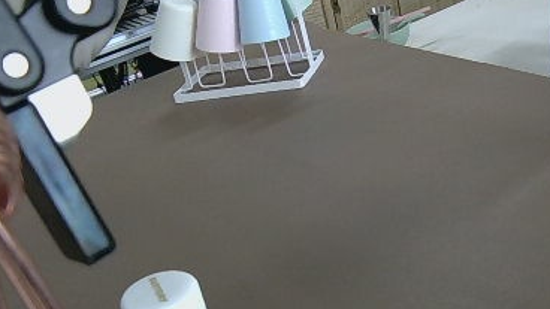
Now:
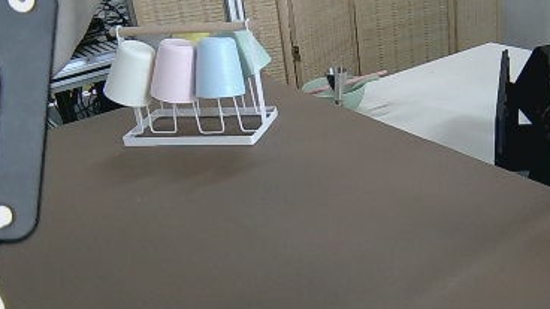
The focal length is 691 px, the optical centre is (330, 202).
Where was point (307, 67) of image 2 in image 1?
[347, 19]
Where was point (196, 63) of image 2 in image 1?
[238, 10]
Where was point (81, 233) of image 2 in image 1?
[144, 185]
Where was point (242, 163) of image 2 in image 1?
[294, 106]
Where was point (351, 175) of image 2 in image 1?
[406, 103]
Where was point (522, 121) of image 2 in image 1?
out of view
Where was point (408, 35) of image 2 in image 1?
out of view
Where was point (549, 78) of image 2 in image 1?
out of view
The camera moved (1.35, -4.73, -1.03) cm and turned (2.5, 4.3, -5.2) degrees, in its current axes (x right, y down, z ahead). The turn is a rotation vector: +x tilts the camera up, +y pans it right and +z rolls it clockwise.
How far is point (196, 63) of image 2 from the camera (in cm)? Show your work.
In image 1: (238, 10)
Lens distortion: small
Without the rotation = (238, 10) rotated by (-2.5, -4.3, 5.2) degrees = (203, 30)
Parallax in y = 30 - 63 = -33 px
Pixels from centre = 30 - 202 = -172 px
Depth = (focal length * move down - pixels from centre * move ahead) / parallax = (691 * (-4.73) - (-172) * (-1.03)) / (-33) = (-3268.43 - 177.16) / (-33) = -3445.59 / (-33) = 104.4 cm
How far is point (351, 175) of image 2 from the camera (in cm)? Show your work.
In image 1: (406, 103)
Lens distortion: small
Without the rotation = (406, 103) rotated by (-2.5, -4.3, 5.2) degrees = (361, 139)
Parallax in y = 139 - 175 = -36 px
Pixels from centre = 139 - 202 = -63 px
Depth = (focal length * move down - pixels from centre * move ahead) / parallax = (691 * (-4.73) - (-63) * (-1.03)) / (-36) = (-3268.43 - 64.89) / (-36) = -3333.32 / (-36) = 92.6 cm
